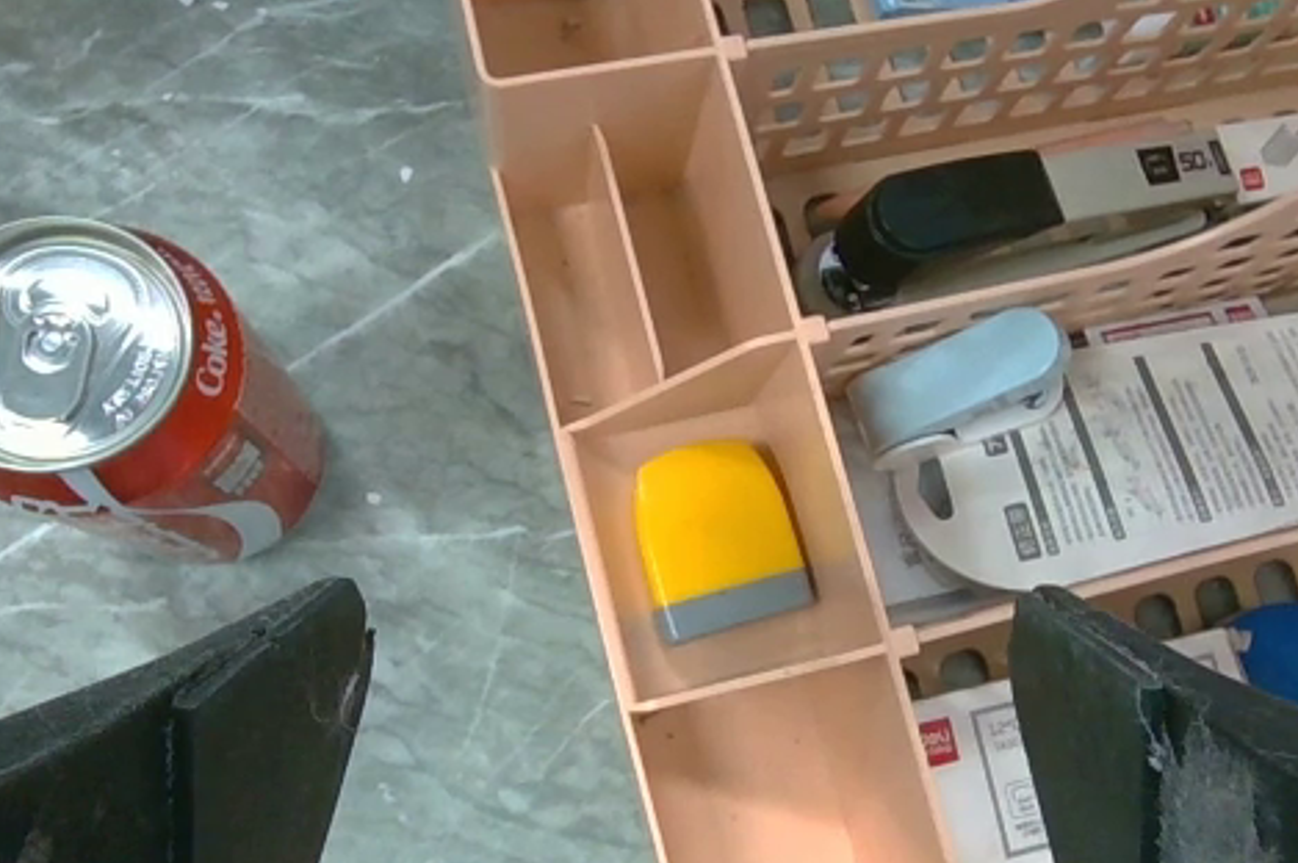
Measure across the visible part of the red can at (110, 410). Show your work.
Actual span ≈ 6.2 cm
Endpoints: (81, 515), (159, 235)
Span in pixels = sqrt((159 - 81)^2 + (515 - 235)^2) = 291 px
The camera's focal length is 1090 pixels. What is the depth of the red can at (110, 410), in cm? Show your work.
Depth = focal length * actual span / span in pixels = 1090 * 6.2 / 291 = 23.2 cm
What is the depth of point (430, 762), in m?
0.321
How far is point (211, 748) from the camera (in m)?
0.101
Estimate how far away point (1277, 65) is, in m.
0.386
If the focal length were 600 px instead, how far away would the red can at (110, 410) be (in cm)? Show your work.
Depth = focal length * actual span / span in pixels = 600 * 6.2 / 291 = 12.8 cm
